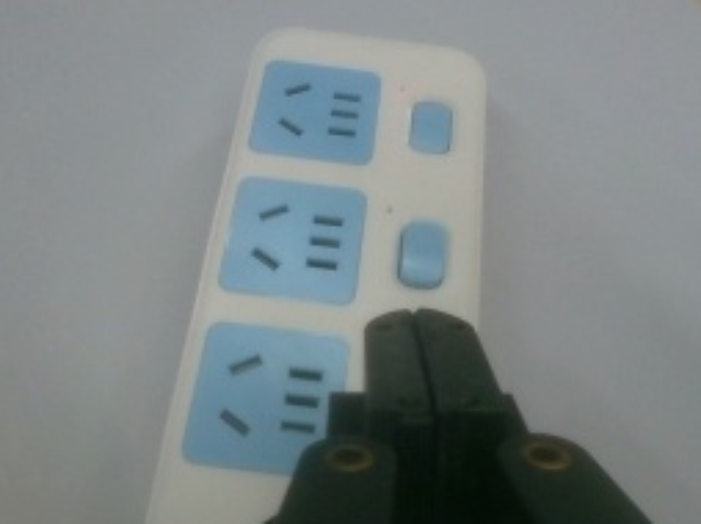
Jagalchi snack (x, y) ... Not in the image
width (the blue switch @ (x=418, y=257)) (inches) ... 0.5
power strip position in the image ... (x=313, y=169)
